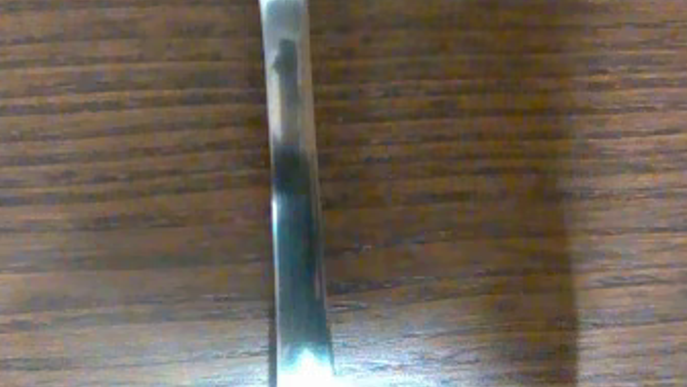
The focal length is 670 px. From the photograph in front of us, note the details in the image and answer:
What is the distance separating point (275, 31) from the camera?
0.281 ft

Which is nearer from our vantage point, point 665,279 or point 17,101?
point 17,101

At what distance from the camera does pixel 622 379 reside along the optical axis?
0.359 ft

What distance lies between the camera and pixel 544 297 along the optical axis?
0.104m

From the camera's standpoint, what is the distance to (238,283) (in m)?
0.095

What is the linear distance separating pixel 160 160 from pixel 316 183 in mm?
22

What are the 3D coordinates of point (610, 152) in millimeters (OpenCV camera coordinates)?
(38, -6, 101)

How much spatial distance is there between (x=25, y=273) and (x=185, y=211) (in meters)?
0.024

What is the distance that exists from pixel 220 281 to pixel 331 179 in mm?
21

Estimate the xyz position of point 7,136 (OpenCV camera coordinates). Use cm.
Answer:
(-4.5, -0.8, 8.4)

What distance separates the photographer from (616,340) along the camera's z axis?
10.8cm

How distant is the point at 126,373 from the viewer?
0.310 ft

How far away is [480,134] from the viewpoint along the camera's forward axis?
0.097 meters

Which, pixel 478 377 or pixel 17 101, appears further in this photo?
pixel 478 377

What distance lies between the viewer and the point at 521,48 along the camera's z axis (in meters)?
0.095

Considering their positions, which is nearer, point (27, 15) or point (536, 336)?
point (27, 15)

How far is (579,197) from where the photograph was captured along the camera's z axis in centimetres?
10.1

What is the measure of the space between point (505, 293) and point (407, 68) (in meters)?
0.037

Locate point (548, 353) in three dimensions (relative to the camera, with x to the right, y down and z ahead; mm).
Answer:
(31, 24, 106)

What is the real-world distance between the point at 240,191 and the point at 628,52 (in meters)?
0.057

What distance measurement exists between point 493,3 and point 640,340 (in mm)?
57
